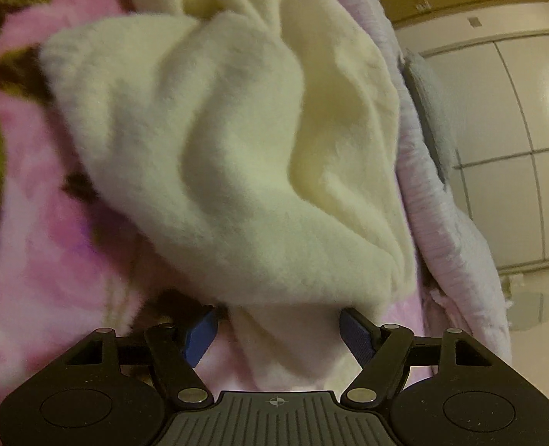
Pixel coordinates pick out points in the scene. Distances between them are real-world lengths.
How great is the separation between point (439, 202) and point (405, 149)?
16.2 centimetres

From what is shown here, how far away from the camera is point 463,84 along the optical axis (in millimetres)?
1512

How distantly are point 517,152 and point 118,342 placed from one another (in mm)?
2227

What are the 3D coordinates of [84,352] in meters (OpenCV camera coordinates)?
(-0.062, 0.040, 0.072)

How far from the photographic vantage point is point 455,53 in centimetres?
146.3

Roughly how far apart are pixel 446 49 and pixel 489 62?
1.076 feet

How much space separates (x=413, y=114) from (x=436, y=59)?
1435mm

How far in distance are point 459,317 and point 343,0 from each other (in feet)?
3.15

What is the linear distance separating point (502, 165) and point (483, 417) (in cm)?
214.2

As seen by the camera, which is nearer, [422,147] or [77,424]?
[77,424]

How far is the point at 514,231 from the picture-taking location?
1.50 metres

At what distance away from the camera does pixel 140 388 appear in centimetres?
5.4

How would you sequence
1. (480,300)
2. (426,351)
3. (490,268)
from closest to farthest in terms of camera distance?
(426,351) < (480,300) < (490,268)

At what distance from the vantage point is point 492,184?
1558 millimetres

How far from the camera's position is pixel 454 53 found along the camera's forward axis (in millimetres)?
1470

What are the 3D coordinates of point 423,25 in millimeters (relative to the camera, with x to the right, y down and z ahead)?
(1046, -1437, 1504)

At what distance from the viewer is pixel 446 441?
35 mm

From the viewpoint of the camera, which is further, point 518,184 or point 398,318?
point 518,184

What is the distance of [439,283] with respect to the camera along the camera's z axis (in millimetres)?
665

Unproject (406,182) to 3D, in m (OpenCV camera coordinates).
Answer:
(0.334, -0.106, 0.677)

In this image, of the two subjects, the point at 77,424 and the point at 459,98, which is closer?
the point at 77,424

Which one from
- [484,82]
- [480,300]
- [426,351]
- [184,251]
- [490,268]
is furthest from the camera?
[484,82]

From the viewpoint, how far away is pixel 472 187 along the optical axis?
1641mm
